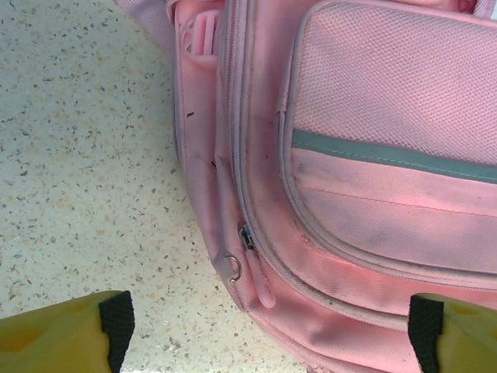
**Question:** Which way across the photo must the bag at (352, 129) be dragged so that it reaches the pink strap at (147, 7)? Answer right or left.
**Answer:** left

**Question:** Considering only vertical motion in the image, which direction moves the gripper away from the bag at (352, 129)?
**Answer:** down

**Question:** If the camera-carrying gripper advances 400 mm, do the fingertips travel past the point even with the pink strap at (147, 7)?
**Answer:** yep

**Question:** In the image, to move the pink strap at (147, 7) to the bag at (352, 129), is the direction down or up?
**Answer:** down

